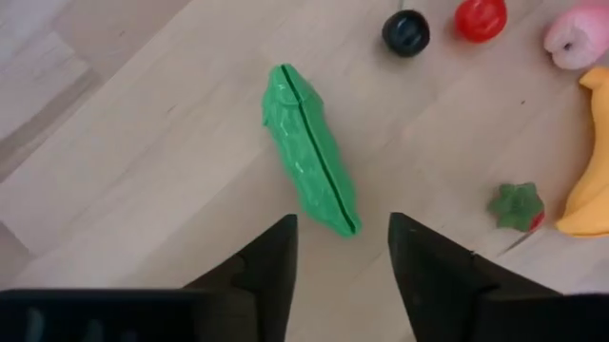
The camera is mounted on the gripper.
The straight-line distance between the gripper tips and the green pea pod is 5.4 cm.
To land the fingertips on the red berry at (480, 17), translate the gripper 8.0 cm right, 7.8 cm up and 8.3 cm forward.
Aligning the fingers with the dark berry at (405, 30), as seen in the wrist camera, takes a vertical move of 7.1 cm up.
The left/right displacement of the dark berry at (405, 30) relative to the tool tip is 4.1 cm right.
